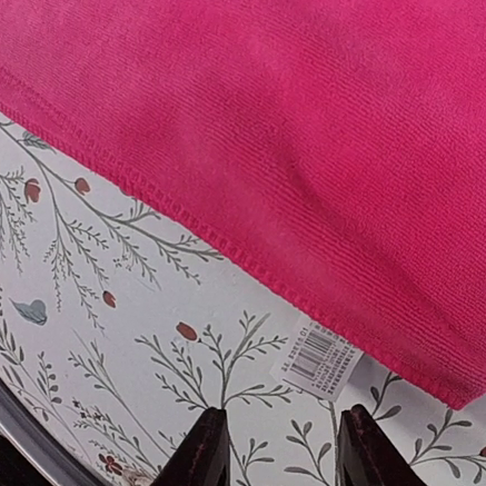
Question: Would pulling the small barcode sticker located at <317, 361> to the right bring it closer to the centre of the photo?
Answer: no

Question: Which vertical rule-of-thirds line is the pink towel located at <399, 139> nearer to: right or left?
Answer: right

